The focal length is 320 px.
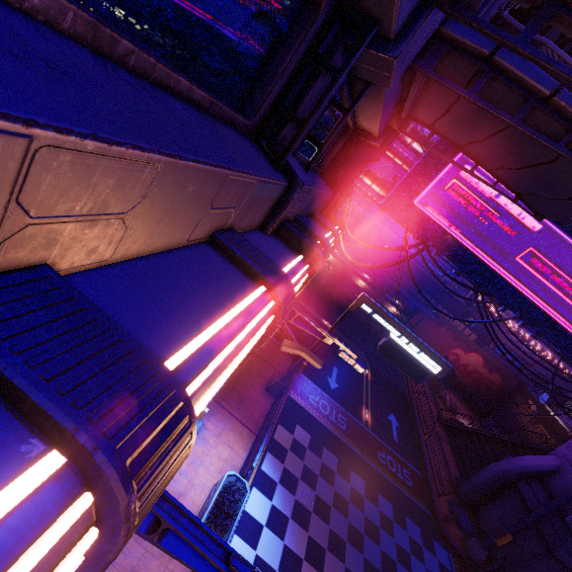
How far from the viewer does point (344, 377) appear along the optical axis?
23578 mm

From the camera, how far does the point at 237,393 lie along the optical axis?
50.0 feet

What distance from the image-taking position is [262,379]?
56.4ft

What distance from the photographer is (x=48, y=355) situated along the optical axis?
1.01m

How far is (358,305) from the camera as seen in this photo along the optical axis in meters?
14.6

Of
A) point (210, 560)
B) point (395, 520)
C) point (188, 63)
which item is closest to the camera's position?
point (188, 63)

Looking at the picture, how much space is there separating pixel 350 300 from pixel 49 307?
1531 inches

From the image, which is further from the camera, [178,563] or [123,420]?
[178,563]

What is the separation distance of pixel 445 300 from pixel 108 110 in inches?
1574

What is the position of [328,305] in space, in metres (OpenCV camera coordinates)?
(4.57, 2.11, 33.67)

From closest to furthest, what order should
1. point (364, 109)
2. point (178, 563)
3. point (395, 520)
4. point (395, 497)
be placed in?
point (364, 109) < point (178, 563) < point (395, 520) < point (395, 497)

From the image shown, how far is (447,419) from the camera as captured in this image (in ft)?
90.6

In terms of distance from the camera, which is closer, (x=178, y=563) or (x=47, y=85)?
(x=47, y=85)

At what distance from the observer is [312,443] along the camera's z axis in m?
16.2

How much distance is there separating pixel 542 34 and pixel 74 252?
2814 centimetres

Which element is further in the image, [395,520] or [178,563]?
[395,520]

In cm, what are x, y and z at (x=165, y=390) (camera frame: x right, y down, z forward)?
(-45, 39, 119)

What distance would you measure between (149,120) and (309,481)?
1593 centimetres

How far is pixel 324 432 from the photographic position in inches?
684

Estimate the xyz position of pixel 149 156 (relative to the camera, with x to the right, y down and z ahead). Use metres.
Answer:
(-0.57, -0.55, 1.34)

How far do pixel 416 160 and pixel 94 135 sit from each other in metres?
14.7

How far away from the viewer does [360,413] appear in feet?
69.4

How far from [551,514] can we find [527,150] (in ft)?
68.7
